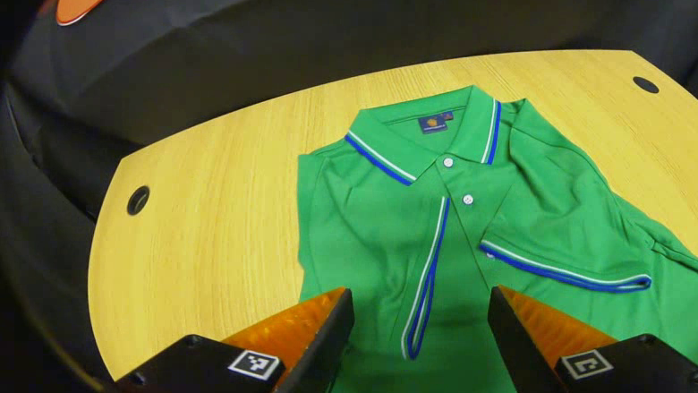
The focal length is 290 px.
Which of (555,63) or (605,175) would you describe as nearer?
(605,175)

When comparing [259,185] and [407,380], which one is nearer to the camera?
[407,380]

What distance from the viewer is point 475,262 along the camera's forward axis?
0.20 meters

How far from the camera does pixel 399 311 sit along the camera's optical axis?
19.6 cm

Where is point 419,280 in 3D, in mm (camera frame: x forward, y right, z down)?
(204, 50, 73)

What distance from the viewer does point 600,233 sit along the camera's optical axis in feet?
0.57

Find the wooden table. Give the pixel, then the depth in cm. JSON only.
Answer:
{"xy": [215, 231], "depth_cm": 28.5}

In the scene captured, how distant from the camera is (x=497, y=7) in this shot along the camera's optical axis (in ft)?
0.90

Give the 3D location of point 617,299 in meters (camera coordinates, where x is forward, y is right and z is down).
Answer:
(0.143, 0.210, 0.106)

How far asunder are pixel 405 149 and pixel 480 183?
0.08 metres

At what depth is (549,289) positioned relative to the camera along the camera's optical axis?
0.17 meters

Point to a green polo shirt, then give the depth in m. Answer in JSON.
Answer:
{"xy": [394, 231], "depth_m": 0.229}

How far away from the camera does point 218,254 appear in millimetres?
267

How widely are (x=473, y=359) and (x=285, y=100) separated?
16.19 inches

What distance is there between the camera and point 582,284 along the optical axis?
0.16 metres

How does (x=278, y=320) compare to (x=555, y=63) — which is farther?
(x=555, y=63)

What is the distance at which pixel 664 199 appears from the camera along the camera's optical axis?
6.43 inches

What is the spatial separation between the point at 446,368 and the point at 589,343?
126 millimetres

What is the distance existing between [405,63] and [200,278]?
40.2 centimetres
